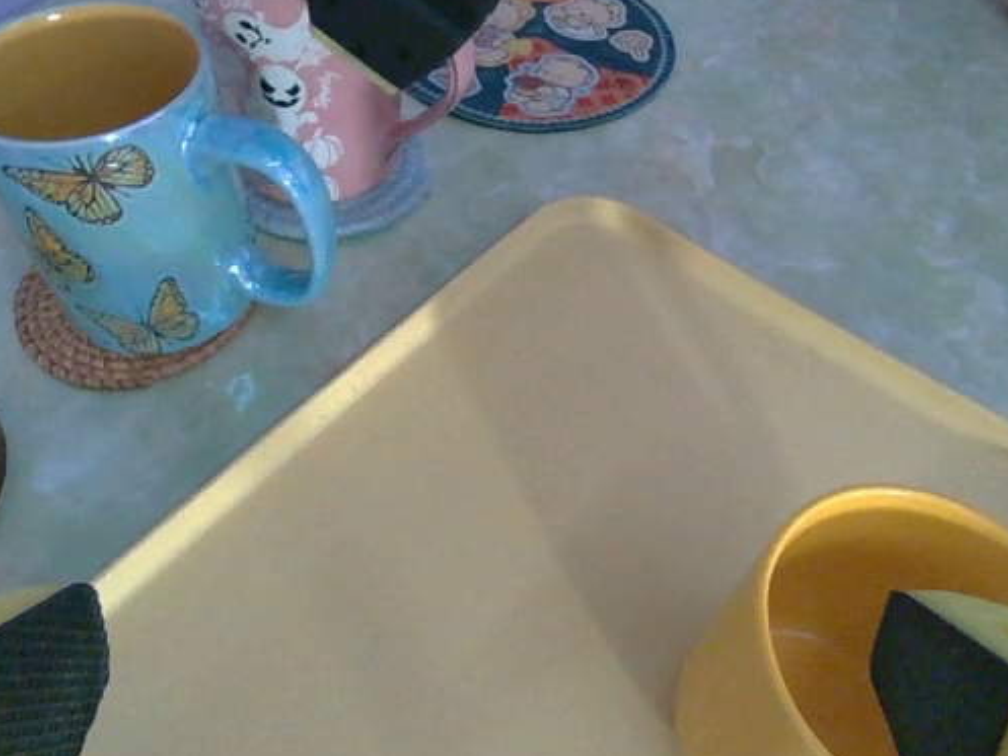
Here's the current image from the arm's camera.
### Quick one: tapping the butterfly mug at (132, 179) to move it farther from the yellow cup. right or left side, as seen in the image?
right

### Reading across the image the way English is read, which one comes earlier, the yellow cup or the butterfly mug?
the butterfly mug

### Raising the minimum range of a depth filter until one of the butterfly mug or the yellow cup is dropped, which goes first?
the yellow cup

